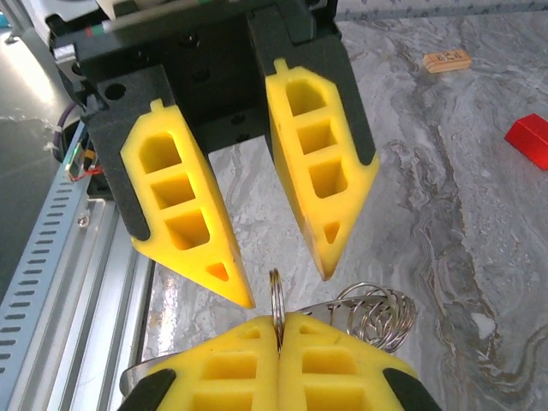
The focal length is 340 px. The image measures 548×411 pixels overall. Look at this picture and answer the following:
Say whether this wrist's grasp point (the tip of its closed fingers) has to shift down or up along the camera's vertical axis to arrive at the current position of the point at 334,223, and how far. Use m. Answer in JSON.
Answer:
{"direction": "up", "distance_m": 0.030}

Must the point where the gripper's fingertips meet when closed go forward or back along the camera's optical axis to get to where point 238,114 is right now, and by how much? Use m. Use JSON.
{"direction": "forward", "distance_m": 0.045}

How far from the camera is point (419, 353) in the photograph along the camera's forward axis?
0.897ft

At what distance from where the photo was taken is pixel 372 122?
43.4cm

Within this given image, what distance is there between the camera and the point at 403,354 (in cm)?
27.3

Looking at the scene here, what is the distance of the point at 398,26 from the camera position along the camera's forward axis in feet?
1.870

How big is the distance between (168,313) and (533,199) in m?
0.394

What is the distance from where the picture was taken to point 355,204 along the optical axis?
3.88 inches

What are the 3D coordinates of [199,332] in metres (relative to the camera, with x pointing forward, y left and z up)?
(0.287, 0.065, -0.109)

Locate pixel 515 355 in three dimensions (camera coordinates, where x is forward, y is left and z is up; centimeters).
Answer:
(27.1, -19.7, -12.3)

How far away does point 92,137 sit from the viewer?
9.5 cm

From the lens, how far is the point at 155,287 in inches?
12.23

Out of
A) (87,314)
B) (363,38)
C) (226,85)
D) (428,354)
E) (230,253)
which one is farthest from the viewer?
(363,38)

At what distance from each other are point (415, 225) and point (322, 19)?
10.69 inches

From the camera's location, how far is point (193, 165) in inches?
3.77

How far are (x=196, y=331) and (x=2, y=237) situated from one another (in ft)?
0.779

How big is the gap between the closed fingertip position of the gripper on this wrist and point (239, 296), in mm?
15

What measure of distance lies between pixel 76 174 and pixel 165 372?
0.382 m

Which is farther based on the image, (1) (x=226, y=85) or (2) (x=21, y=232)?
(2) (x=21, y=232)

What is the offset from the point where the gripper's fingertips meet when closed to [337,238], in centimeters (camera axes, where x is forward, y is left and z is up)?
(0.5, -1.7, 2.6)

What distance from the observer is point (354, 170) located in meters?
0.099

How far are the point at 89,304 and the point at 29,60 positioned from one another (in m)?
0.456

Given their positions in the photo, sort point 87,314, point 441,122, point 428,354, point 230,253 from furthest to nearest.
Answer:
point 441,122 > point 87,314 > point 428,354 > point 230,253

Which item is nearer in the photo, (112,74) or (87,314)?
(112,74)

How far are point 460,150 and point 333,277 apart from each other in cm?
23.4

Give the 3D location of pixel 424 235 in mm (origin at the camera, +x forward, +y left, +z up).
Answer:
(337, -151, -29)

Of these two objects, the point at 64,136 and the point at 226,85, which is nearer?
the point at 226,85
